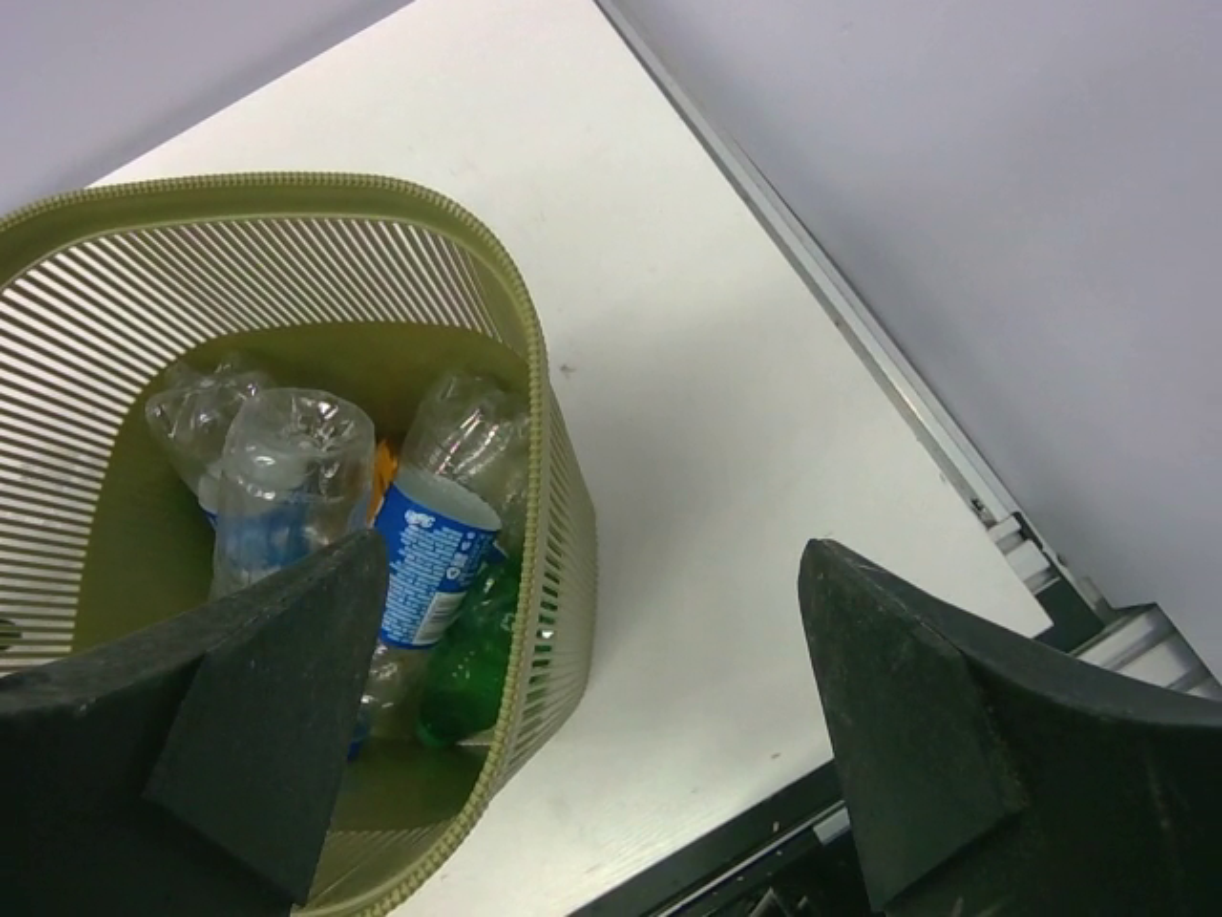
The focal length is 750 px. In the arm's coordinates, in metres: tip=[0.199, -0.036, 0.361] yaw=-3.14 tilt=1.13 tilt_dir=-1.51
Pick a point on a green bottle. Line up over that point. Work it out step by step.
Green bottle: pixel (468, 660)
Where the gripper would land: (667, 625)
Error right in the picture ≈ -0.101 m
Error up in the picture ≈ -0.023 m
Picture right, in the arm's axes = (cos(yaw), sin(yaw)) = (cos(-3.14), sin(-3.14)) = (-1.000, -0.002)
Picture up, in the arm's axes = (-sin(yaw), cos(yaw)) = (0.002, -1.000)
Move = error right * picture right + error up * picture up = -0.101 * (-1.000, -0.002) + (-0.023) * (0.002, -1.000) = (0.101, 0.023) m
Target = tip + move = (0.199, -0.036) + (0.101, 0.023) = (0.300, -0.013) m
Length of the move = sqrt(0.101^2 + 0.023^2) = 0.104 m
Lined up to begin with (within 0.02 m)? 0.104 >= 0.02, so no
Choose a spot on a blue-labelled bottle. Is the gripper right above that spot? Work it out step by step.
Blue-labelled bottle: pixel (436, 554)
Where the gripper would land: (667, 625)
Error right in the picture ≈ -0.108 m
Error up in the picture ≈ 0.028 m
Picture right, in the arm's axes = (cos(yaw), sin(yaw)) = (cos(-3.14), sin(-3.14)) = (-1.000, -0.002)
Picture up, in the arm's axes = (-sin(yaw), cos(yaw)) = (0.002, -1.000)
Move = error right * picture right + error up * picture up = -0.108 * (-1.000, -0.002) + 0.028 * (0.002, -1.000) = (0.108, -0.028) m
Target = tip + move = (0.199, -0.036) + (0.108, -0.028) = (0.307, -0.064) m
Length of the move = sqrt(0.108^2 + (-0.028)^2) = 0.112 m
Lined up (within 0.02 m)? 0.112 >= 0.02, so no
